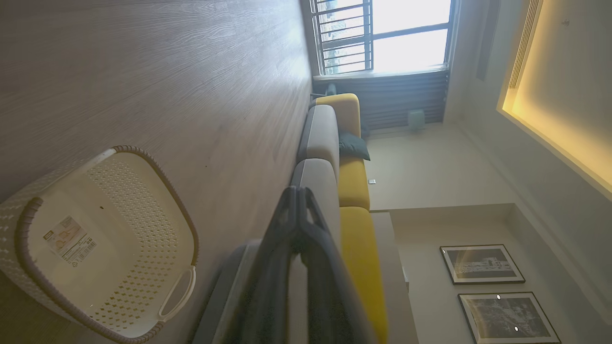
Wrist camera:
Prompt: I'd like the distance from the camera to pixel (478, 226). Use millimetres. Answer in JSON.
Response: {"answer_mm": 2803}

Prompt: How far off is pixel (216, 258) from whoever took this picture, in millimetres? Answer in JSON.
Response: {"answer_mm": 827}

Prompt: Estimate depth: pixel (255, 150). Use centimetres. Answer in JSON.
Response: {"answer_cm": 124.1}

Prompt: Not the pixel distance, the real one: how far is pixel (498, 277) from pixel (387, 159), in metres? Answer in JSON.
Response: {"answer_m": 1.814}

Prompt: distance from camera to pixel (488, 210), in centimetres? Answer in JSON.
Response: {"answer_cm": 265.0}

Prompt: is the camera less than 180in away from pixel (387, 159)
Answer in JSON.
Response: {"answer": true}

